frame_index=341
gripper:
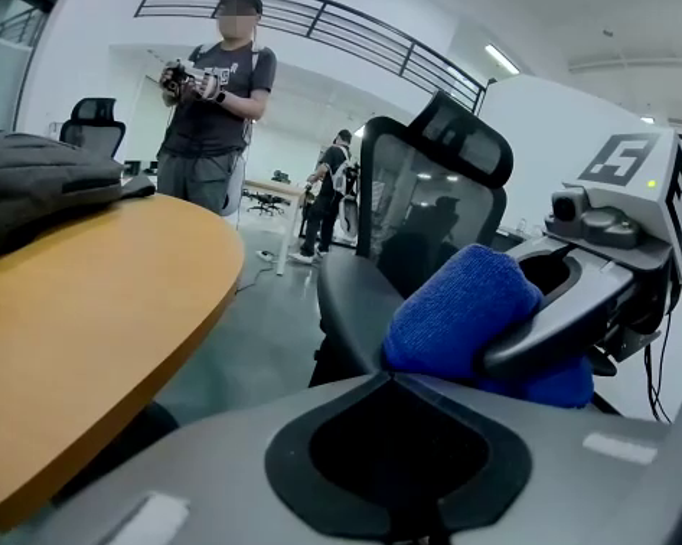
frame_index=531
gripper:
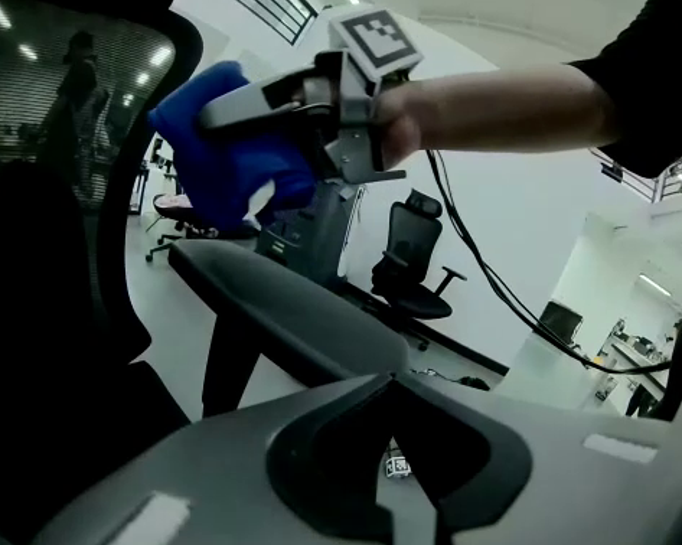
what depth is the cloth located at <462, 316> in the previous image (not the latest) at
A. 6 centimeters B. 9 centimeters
B
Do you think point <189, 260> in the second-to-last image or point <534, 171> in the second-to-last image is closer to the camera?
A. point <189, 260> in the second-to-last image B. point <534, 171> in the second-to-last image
A
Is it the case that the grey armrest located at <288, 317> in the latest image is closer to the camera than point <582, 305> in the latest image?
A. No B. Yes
B
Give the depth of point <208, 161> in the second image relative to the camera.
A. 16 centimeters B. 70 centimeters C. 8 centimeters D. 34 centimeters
A
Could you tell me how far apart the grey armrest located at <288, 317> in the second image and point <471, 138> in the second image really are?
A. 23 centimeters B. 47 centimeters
A
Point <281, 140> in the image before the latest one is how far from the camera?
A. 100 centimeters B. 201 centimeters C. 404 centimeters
C
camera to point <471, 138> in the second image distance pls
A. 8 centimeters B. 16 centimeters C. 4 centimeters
B
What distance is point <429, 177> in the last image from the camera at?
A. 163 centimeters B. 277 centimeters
A
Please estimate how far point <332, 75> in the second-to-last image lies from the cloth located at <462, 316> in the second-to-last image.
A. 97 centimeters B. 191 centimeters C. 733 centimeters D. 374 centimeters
D
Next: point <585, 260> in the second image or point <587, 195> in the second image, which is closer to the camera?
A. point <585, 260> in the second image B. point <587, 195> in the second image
B
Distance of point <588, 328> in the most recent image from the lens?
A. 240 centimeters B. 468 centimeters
A
